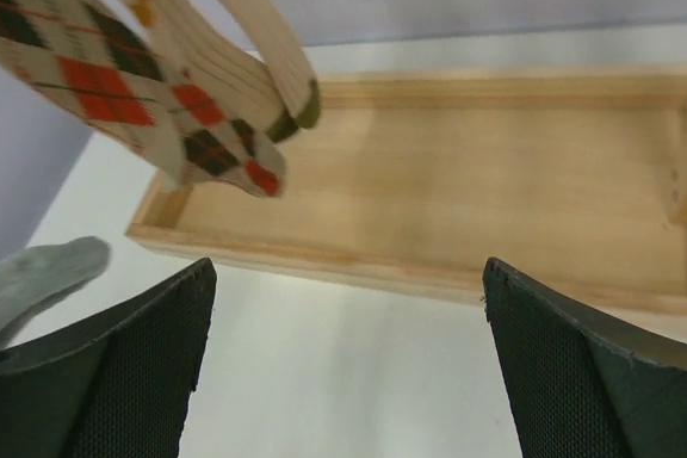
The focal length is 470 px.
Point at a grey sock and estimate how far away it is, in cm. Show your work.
Position in the image: (28, 282)
Edge pixels: (7, 258), (45, 308)
Apparent span = sqrt((45 - 7)^2 + (308 - 258)^2) = 63 px
Physical span: about 2.8 cm
Distance = focal length * physical span / apparent span = 470 * 2.8 / 63 = 20.9 cm
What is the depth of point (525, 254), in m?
0.42
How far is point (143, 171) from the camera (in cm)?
65.2
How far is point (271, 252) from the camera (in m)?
0.45
